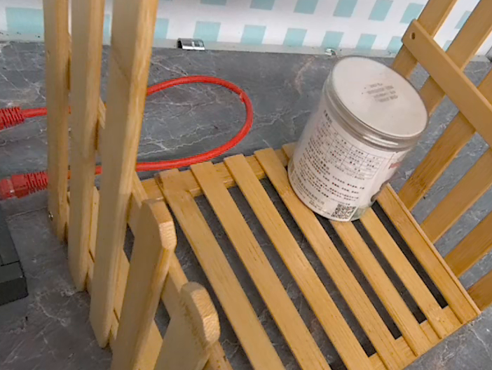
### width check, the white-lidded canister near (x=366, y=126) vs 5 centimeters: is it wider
yes

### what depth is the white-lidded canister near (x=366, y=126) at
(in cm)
33.5 centimeters

